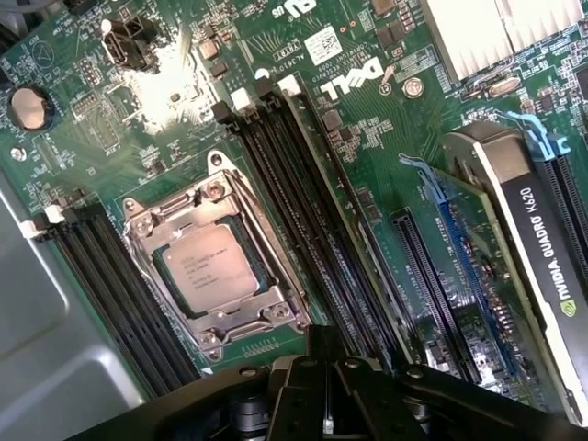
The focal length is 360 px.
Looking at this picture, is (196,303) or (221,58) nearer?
(221,58)

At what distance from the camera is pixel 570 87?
0.460 ft

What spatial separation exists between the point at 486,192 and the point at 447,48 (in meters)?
0.069

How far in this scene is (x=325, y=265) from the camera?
6.93 inches

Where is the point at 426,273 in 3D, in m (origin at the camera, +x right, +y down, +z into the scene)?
(0.061, 0.022, 0.165)

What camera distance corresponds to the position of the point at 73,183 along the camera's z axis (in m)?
0.195

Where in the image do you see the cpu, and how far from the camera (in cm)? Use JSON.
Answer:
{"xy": [210, 266], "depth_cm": 18.3}

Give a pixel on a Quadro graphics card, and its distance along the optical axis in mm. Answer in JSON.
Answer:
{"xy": [541, 249], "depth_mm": 91}

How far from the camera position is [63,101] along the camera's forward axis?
18.4 cm

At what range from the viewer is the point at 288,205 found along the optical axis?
173mm

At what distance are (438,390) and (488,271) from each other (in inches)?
1.80

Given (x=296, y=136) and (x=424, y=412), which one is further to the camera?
(x=296, y=136)

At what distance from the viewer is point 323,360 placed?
109 mm

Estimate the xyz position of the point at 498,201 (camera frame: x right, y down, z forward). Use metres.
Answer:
(0.052, -0.006, 0.090)

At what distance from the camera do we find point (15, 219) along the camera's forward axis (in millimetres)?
201

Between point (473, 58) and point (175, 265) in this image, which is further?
point (175, 265)

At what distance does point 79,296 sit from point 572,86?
0.878 feet

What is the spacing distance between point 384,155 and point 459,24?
5.6 cm

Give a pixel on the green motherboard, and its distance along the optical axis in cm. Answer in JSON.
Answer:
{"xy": [386, 130], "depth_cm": 15.7}

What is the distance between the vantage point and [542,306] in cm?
9.4
